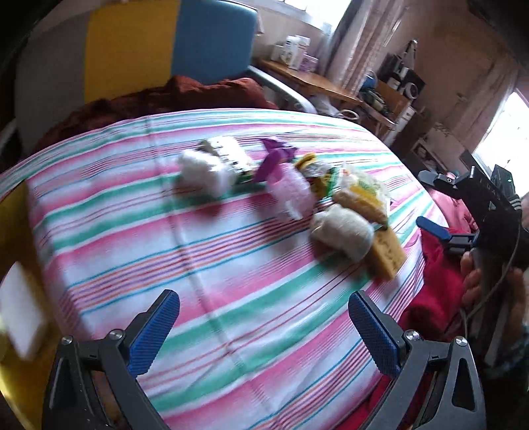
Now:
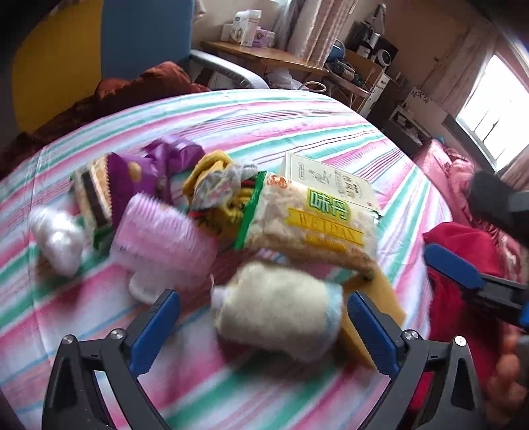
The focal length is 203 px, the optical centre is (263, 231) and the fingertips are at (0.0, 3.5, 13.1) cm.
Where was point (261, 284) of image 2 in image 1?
[340, 211]
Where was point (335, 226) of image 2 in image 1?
[370, 196]
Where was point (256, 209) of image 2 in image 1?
[336, 182]
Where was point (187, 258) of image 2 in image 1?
[306, 199]
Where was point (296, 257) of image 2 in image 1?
[352, 206]
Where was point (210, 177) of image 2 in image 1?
[314, 164]
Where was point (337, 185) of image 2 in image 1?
[369, 182]
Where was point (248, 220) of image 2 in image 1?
[332, 187]
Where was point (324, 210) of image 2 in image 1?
[365, 189]
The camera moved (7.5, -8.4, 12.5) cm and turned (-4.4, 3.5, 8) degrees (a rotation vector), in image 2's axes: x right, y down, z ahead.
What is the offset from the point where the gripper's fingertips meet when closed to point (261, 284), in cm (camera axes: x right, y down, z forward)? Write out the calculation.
Match in image 1: (340, 211)
Lens distortion: small
With the camera's turn undone = (340, 211) rotated by (4.4, -3.5, -8) degrees = (322, 186)
Disparity in y = 186 − 284 = -98 px
Pixels from centre = 186 − 231 = -45 px
Depth = (focal length × move down − pixels from centre × move ahead) ÷ disparity = (203 × (-8.4) − (-45) × 12.5) ÷ (-98) = (-1705.2 − (-562.5)) ÷ (-98) = -1142.7 ÷ (-98) = 11.7 cm
Right of the camera = (x − centre x) × depth ÷ focal length = (261 − 263) × 11.7 ÷ 203 = -0.1 cm
Down from the camera = (y − centre y) × depth ÷ focal length = (284 − 231) × 11.7 ÷ 203 = 3.1 cm
From the fingertips = (right, down, depth) − fingertips = (-0.1, 3.1, 11.7) − (0.0, 3.5, 13.1) = (-0.1, -0.4, -1.4) cm
Between the fingers? yes
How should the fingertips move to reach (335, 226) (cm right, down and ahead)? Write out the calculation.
Match in image 1: (370, 196)
Lens distortion: too large to triangulate
Depth by eye ≈ 13.1 cm
Right of the camera ≈ 4.9 cm
Down from the camera ≈ -0.3 cm
From the fingertips = (right, down, depth) − fingertips = (4.9, -0.3, 13.1) − (0.0, 3.5, 13.1) = (4.9, -3.8, 0.0) cm
Between the fingers? no
